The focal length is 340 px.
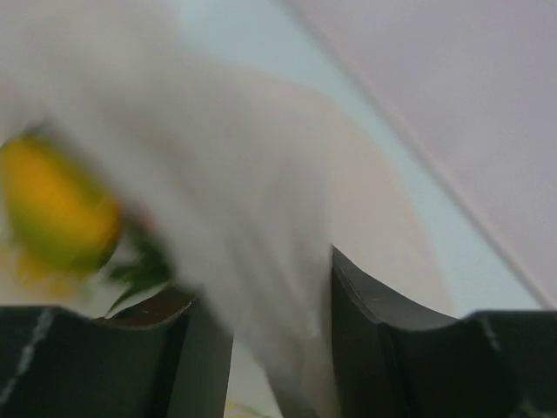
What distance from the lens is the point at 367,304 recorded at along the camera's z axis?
3.26 inches

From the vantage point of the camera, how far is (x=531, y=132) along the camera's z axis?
395mm

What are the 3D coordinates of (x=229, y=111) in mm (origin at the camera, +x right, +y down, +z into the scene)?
(-51, -97, 329)

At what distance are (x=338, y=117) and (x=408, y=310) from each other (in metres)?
0.34

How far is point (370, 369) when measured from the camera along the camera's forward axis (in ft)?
0.23

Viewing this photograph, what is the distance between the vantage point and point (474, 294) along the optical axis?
43.2 cm

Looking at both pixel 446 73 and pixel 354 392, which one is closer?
pixel 354 392

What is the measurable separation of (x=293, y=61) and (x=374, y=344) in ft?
1.24

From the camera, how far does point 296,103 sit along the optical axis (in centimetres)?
37.1

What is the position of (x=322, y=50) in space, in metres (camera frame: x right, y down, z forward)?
(0.048, -0.196, 0.410)

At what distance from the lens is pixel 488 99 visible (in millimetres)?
399

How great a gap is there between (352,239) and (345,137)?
0.12 m

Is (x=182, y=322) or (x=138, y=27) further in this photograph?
(x=138, y=27)

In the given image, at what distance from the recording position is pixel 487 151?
444 millimetres

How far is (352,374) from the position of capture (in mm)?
87

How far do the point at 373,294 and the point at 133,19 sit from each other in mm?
339

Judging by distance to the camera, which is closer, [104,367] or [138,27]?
[104,367]

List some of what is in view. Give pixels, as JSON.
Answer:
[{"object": "blurred yellow mango", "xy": [57, 209]}]
